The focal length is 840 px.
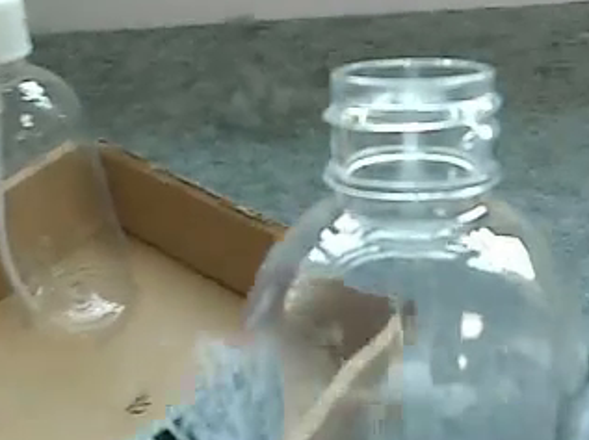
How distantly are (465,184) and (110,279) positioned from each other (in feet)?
0.712

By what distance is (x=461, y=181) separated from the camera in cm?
10.7

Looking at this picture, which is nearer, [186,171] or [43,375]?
[43,375]

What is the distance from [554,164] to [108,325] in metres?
0.194

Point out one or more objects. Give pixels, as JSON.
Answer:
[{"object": "uncapped clear bottle", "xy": [417, 368]}]

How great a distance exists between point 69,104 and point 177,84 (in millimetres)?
164

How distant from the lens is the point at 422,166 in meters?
0.108

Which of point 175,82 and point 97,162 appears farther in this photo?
point 175,82

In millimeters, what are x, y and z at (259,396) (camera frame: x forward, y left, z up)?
(116, 5, -25)

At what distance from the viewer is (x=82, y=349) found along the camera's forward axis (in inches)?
11.43

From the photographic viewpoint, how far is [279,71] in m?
0.422

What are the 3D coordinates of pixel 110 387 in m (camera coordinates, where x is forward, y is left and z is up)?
(0.277, 0.061, -0.055)

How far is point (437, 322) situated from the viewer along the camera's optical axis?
0.354 ft

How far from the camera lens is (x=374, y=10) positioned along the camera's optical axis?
1.509 feet

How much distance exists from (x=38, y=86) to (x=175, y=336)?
0.317ft

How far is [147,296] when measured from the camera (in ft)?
1.008

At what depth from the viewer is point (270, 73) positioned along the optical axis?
0.423 metres

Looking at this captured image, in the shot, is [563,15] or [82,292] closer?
[82,292]
